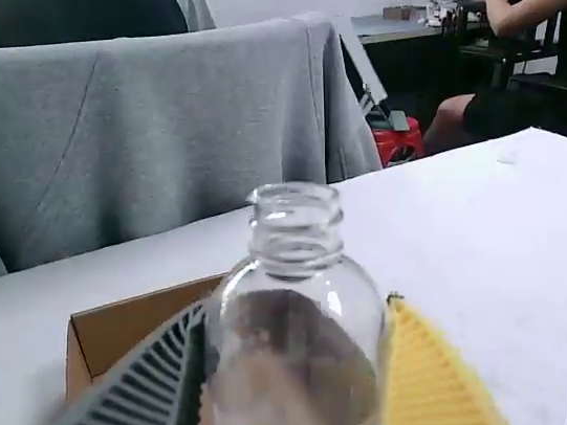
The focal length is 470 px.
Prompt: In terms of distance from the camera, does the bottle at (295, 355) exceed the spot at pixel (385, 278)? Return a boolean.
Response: False

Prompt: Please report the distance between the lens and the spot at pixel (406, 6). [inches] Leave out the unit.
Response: 72

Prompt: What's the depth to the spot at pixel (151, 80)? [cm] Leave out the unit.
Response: 44

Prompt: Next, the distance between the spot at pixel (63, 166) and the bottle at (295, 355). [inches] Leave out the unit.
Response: 16

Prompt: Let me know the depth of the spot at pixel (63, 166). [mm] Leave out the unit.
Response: 436

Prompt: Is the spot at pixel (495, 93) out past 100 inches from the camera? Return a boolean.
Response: False

